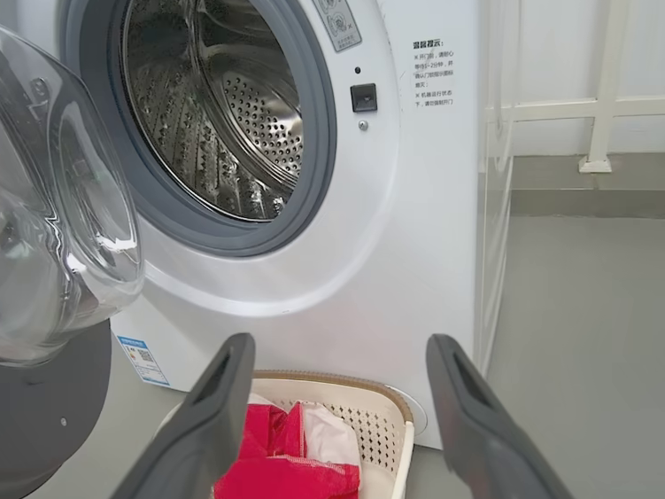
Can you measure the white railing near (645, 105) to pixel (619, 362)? 58.7 centimetres.
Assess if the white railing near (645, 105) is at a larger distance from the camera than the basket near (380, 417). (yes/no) Yes.
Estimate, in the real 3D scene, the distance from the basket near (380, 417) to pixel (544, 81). 86.3 centimetres.
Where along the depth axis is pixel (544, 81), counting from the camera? 99.1 centimetres.
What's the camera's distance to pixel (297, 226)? 45.4 centimetres.
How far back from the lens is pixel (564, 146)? 102.4 centimetres.
